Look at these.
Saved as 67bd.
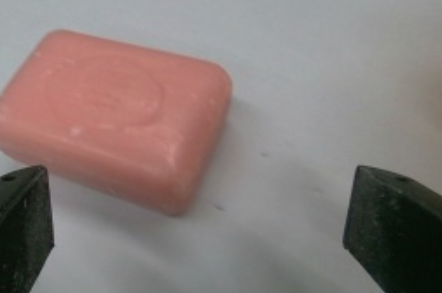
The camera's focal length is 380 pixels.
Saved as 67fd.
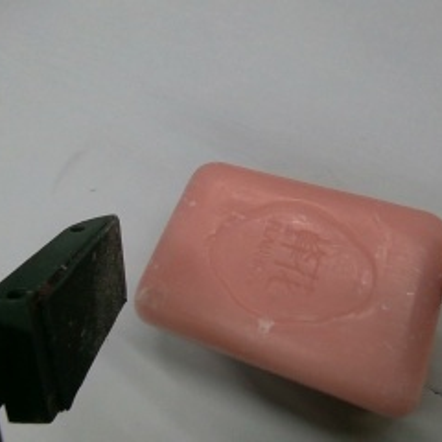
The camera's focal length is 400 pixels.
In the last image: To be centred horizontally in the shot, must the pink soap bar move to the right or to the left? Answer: left
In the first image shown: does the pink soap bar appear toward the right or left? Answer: left
